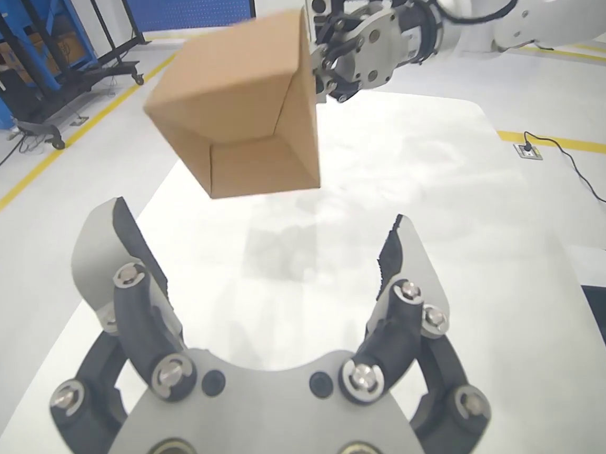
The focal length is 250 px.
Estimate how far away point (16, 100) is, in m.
1.592
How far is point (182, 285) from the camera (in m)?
0.303
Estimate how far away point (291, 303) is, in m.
0.281
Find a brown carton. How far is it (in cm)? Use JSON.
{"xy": [233, 102], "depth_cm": 11.6}
